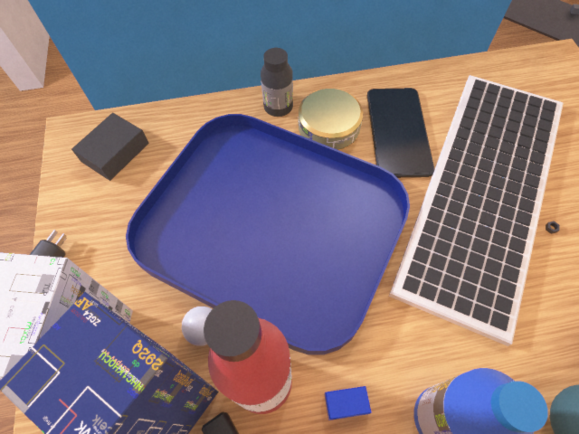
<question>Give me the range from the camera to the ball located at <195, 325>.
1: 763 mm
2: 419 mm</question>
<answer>2</answer>
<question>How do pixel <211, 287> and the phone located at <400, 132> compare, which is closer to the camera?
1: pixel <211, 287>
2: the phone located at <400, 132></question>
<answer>1</answer>
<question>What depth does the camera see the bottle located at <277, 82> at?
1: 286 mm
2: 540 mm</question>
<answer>2</answer>
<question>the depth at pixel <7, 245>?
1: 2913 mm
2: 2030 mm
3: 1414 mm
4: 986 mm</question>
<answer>3</answer>
